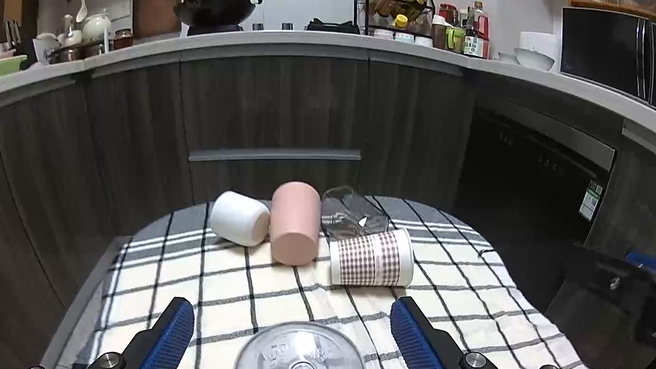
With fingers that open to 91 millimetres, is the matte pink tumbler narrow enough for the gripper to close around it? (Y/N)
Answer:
Y.
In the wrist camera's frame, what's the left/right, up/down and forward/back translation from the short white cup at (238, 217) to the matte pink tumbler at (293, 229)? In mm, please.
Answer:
right: 73, down: 15, back: 31
